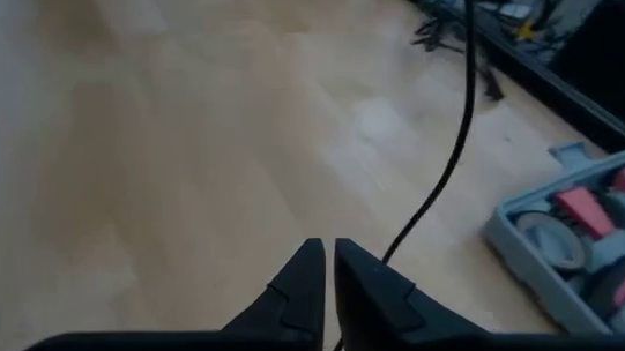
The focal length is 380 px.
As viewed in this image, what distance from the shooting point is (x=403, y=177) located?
0.255 meters

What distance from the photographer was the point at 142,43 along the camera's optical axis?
0.281 meters

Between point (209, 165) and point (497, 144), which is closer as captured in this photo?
point (209, 165)

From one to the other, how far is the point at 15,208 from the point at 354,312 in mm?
177

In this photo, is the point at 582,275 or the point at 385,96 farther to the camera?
the point at 385,96

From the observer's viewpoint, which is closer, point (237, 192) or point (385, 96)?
point (237, 192)

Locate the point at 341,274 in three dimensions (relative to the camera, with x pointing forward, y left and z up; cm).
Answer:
(9.1, -0.7, -2.4)

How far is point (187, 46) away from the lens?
0.293m

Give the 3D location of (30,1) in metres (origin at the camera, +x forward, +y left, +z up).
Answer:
(0.280, 0.217, 0.134)

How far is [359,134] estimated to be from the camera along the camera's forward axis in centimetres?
27.4

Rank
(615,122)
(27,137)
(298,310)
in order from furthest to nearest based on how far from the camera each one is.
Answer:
(615,122)
(27,137)
(298,310)

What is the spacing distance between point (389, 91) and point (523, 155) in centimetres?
11.7

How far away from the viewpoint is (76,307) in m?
0.151

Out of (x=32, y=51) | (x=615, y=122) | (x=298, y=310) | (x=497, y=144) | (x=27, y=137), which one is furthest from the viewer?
(x=615, y=122)

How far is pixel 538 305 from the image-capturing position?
0.211m

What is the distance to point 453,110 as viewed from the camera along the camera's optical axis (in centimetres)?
32.7

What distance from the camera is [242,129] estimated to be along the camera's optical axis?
246 millimetres

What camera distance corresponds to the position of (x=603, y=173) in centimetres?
28.1

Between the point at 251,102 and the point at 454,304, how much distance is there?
182mm

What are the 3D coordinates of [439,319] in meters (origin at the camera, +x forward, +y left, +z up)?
(0.062, -0.021, -0.023)

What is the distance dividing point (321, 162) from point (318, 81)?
89mm

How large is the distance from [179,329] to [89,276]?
4.8 centimetres

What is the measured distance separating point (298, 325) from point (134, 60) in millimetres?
264
